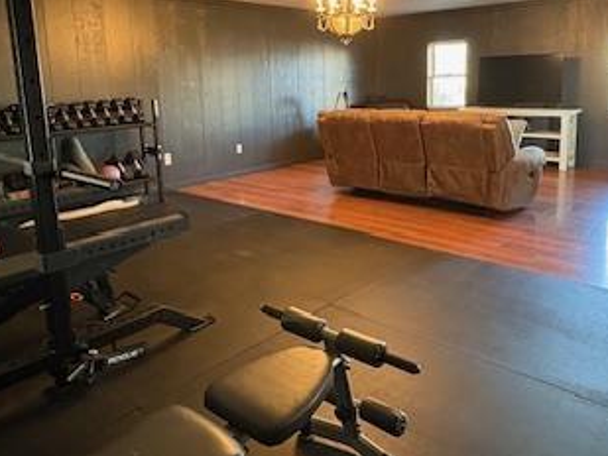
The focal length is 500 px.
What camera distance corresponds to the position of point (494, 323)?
2732 millimetres

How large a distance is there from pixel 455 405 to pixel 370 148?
3.36 metres

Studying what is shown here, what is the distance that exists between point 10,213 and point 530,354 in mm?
4023

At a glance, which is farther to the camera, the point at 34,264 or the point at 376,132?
the point at 376,132

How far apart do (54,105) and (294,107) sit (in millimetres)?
3537

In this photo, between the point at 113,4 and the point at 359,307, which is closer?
the point at 359,307

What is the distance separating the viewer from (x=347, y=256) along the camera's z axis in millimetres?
3745

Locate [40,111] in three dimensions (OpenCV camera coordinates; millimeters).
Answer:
(-1056, -483, 1998)

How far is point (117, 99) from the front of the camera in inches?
215

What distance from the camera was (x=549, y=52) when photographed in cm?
661

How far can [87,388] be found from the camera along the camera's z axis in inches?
93.0

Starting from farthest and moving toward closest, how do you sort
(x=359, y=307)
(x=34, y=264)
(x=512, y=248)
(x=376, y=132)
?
(x=376, y=132)
(x=512, y=248)
(x=359, y=307)
(x=34, y=264)

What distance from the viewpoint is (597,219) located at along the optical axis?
4379mm

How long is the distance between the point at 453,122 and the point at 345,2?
146 cm

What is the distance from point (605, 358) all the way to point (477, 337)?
0.57m

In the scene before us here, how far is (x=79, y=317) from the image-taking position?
3080 millimetres

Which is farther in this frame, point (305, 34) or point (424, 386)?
point (305, 34)

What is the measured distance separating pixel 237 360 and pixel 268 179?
14.0 ft

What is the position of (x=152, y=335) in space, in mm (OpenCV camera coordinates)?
(-802, 542, 2814)

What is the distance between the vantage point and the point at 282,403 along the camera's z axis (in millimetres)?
1384

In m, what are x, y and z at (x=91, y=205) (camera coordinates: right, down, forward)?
(-2.16, -0.28, 5.22)

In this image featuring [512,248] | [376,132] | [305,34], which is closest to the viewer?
[512,248]

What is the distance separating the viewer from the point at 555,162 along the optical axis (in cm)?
653
